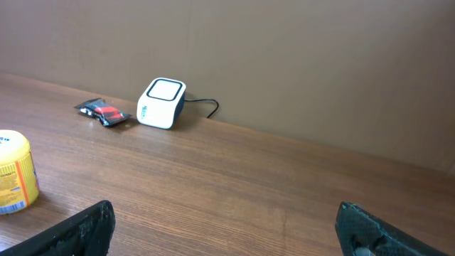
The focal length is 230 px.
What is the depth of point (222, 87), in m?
0.628
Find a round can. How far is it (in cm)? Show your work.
Position in the image: (19, 188)
Endpoints: (19, 133), (19, 210)
Size in pixels = 210 - 133 = 77 px
Real size ≈ 9.7 cm
Distance = focal length × real size / size in pixels = 230 × 9.7 / 77 = 29.0 cm
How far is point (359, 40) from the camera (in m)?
0.531
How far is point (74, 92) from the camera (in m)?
0.658
